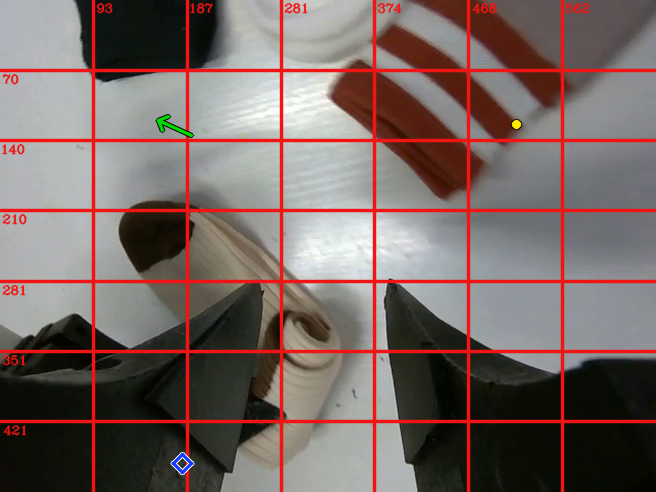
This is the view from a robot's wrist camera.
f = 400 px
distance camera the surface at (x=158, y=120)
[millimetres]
219
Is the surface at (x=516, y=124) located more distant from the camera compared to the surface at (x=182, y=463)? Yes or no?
yes
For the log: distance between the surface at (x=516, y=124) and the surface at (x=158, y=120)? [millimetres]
180
